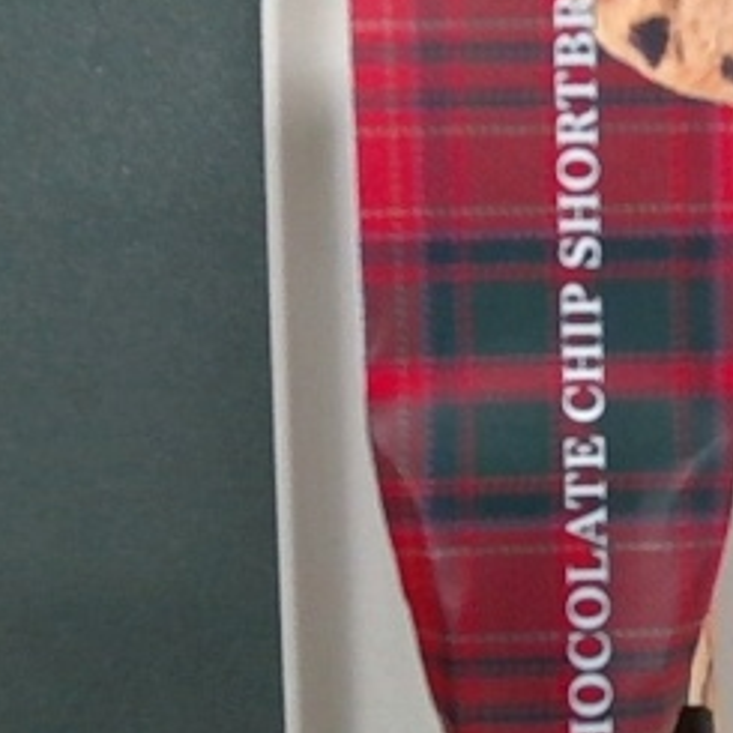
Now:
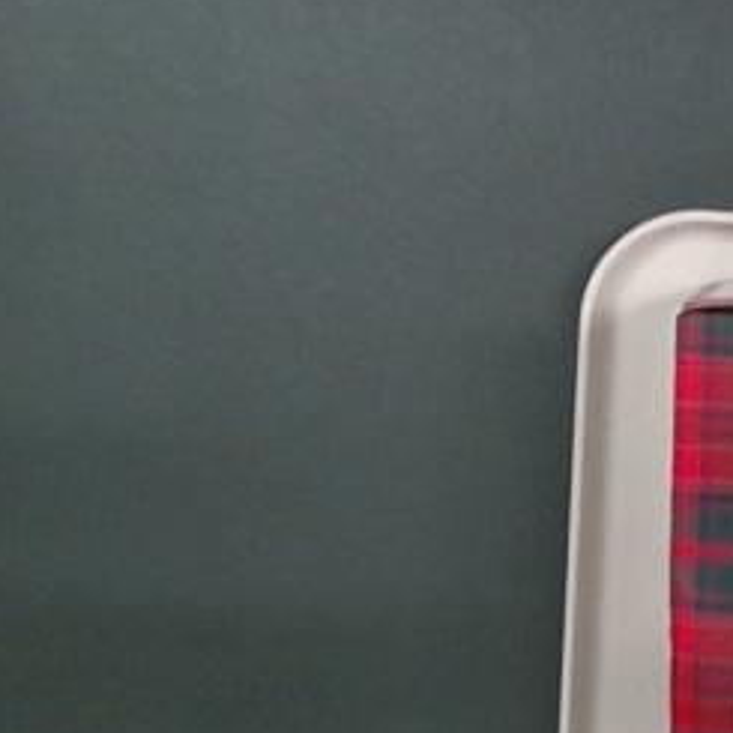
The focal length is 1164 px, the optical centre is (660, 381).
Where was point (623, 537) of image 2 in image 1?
hidden
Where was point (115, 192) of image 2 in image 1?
out of view
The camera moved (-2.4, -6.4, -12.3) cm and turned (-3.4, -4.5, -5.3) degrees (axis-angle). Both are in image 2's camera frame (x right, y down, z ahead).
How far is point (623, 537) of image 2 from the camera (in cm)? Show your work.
In image 1: hidden, so can't triangulate
Depth ≈ 34.1 cm
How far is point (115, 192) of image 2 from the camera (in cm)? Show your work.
In image 1: out of view, so can't triangulate
Depth ≈ 34.6 cm
